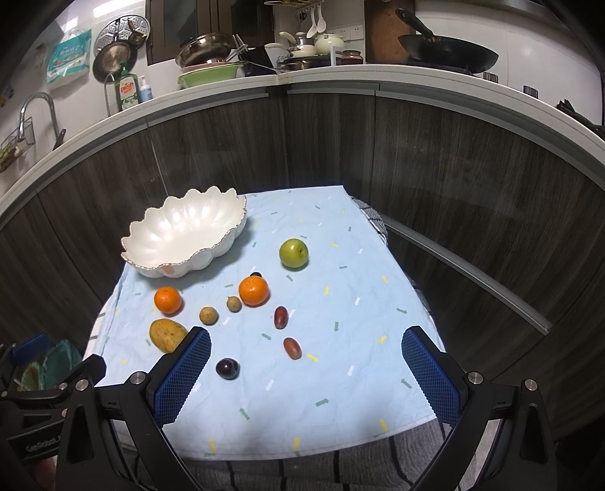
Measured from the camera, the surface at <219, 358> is 271 mm away.
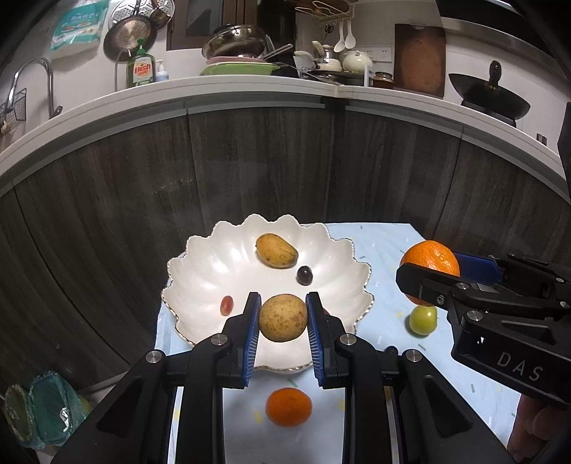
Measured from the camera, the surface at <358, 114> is 518 mm away.
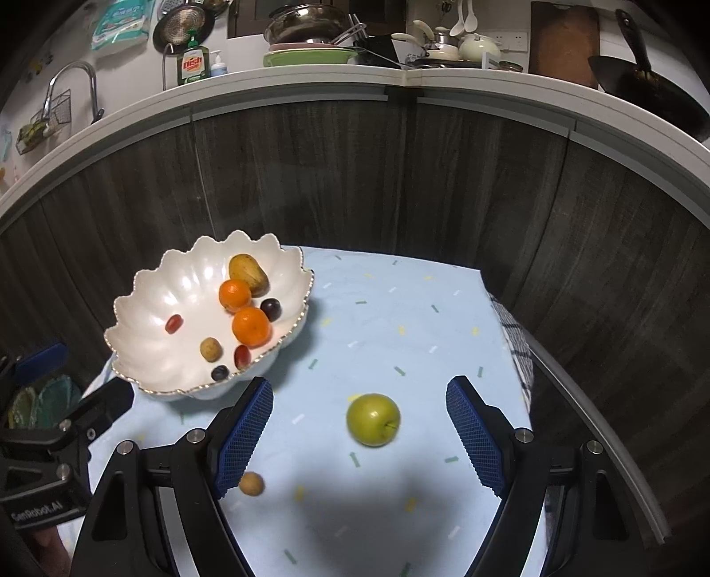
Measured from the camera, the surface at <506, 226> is 377 mm away.
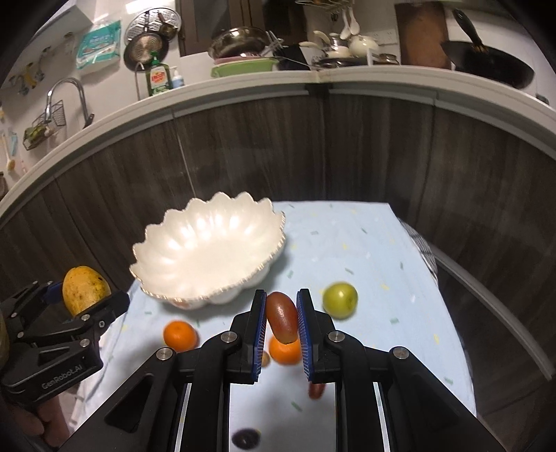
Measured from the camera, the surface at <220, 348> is 65 mm away.
